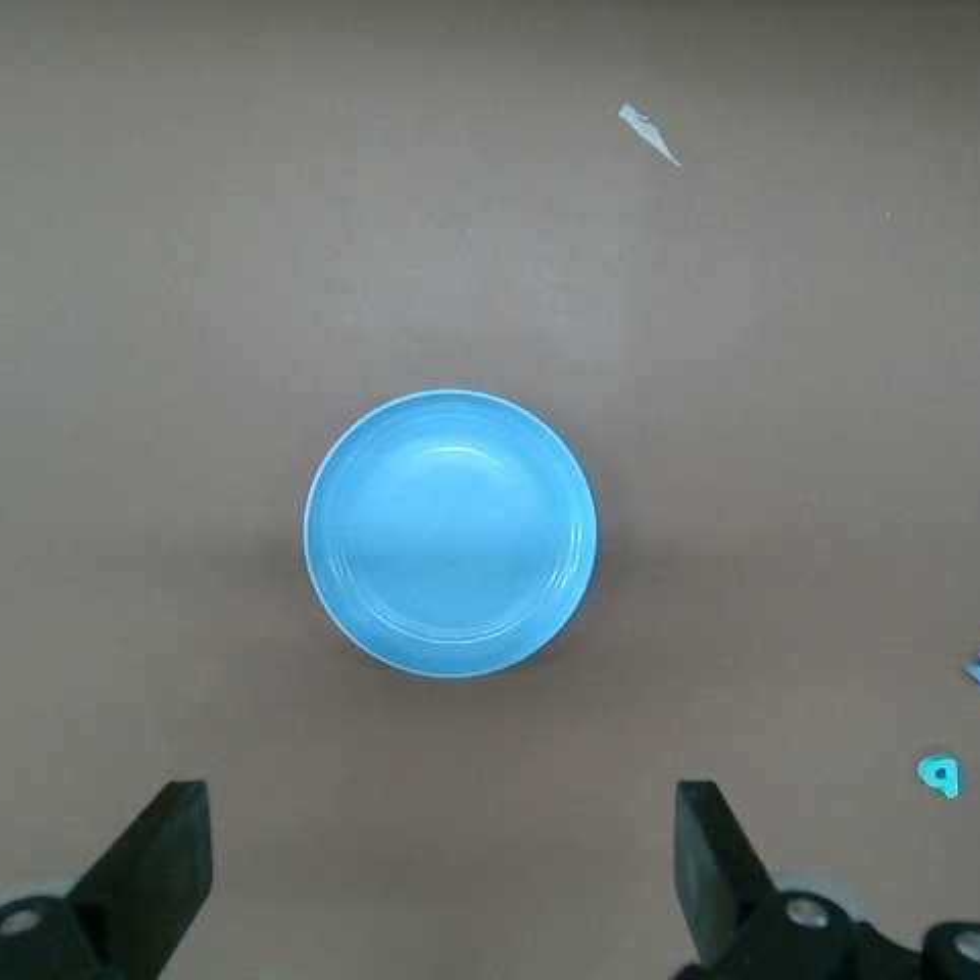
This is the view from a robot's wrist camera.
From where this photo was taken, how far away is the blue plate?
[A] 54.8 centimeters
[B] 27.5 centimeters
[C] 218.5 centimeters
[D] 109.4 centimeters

[A]

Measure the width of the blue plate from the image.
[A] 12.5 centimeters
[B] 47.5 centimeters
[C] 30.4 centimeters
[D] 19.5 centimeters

[D]

